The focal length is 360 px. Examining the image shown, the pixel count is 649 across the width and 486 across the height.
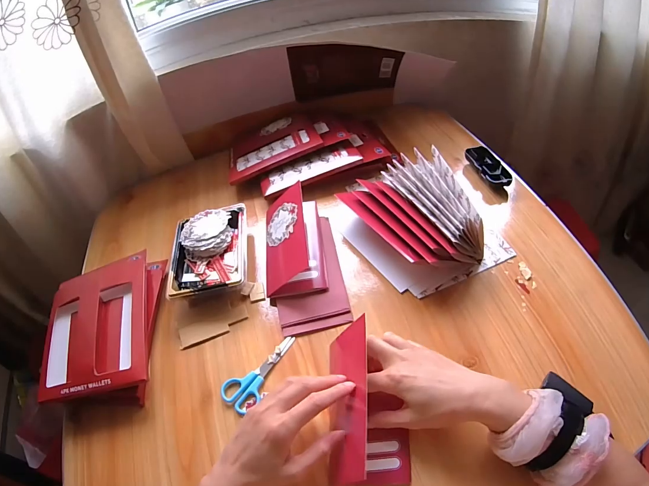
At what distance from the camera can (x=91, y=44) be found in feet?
1.53

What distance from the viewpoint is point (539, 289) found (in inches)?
17.47

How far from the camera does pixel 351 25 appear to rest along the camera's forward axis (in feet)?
2.24

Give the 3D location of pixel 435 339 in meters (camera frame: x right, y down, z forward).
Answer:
(0.138, 0.117, 0.420)

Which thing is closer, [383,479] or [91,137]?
[383,479]

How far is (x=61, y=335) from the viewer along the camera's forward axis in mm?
427

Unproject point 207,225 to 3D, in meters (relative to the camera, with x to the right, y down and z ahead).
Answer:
(-0.183, -0.029, 0.547)

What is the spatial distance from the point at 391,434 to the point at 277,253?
31.5 cm

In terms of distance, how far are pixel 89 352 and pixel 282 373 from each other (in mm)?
269

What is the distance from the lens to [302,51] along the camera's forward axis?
2.194 feet

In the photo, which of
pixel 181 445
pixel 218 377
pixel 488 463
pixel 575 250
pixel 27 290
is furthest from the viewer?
pixel 27 290

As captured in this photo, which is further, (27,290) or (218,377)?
(27,290)

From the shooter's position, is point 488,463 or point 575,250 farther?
point 575,250

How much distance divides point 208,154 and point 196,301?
419mm

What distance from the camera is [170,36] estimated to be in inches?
27.46

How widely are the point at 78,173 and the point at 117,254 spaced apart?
0.848ft

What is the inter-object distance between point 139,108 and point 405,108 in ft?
2.00

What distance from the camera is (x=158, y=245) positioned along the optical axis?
594mm

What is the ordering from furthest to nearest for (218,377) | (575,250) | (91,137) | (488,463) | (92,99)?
(91,137) → (92,99) → (575,250) → (218,377) → (488,463)

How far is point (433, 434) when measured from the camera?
33.0 centimetres

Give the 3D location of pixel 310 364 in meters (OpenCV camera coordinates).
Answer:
(-0.016, 0.146, 0.417)

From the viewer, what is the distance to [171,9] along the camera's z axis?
0.86m

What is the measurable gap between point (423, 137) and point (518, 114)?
1.409 feet
